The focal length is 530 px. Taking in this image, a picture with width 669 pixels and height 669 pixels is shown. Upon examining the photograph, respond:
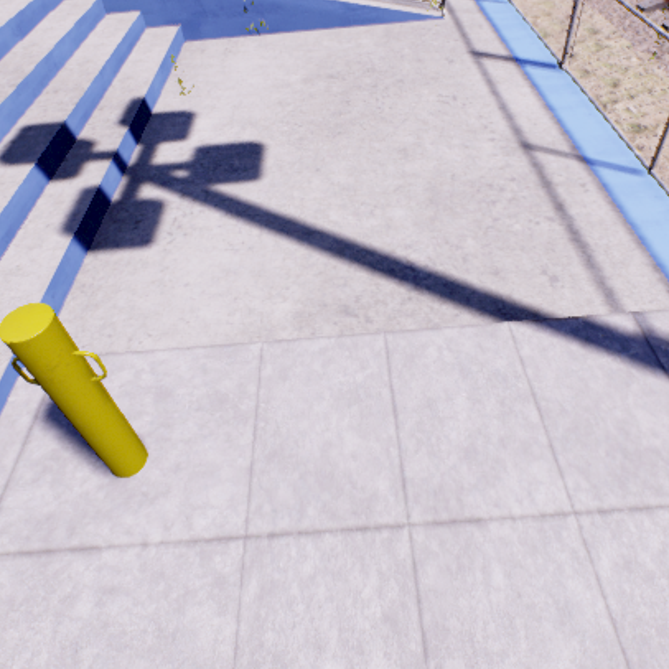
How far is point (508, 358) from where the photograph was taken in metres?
3.32

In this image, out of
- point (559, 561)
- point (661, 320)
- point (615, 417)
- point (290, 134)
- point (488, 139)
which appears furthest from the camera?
point (290, 134)

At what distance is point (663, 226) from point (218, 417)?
3.70 meters

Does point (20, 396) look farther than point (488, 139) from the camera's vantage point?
No

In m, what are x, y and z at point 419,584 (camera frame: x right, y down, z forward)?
(0.40, 1.14, 2.58)

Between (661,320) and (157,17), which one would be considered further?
(157,17)

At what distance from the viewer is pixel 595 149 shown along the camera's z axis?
4877 millimetres

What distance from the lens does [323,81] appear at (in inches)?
248

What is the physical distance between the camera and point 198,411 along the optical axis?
10.7 ft

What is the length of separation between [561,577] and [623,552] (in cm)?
33

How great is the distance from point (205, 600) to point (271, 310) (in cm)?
190

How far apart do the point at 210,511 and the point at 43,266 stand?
2447 millimetres

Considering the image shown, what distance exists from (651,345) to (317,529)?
2.32 meters

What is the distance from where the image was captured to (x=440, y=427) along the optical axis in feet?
10.0

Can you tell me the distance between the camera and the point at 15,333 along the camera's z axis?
214 centimetres

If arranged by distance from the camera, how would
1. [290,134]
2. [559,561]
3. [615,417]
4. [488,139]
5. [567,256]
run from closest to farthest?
[559,561] → [615,417] → [567,256] → [488,139] → [290,134]

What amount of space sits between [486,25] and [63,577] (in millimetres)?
7904

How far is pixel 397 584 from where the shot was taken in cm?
258

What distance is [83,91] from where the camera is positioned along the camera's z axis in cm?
553

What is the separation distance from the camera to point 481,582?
255 cm

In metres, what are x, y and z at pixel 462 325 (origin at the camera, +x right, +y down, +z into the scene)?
(0.85, -0.08, 3.52)

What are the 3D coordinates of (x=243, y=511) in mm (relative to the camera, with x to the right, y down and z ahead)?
(-471, 899, 2862)
